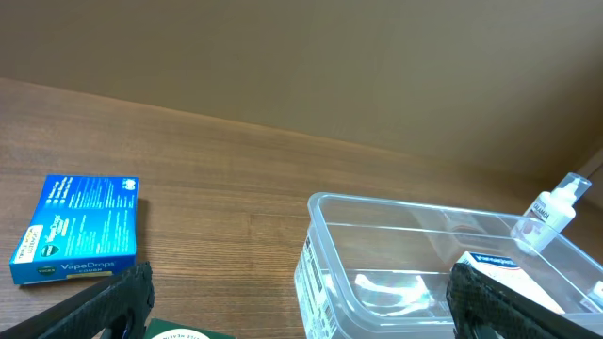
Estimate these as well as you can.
end effector to the blue box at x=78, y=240 axial = 12.6cm.
the container at x=386, y=245 lateral offset from jaws = 9.4cm right.
left or right from the jaws to the blue box = Left.
the container at x=386, y=245 forward separation from fingertips along the gripper's pointing direction = 19.4cm.
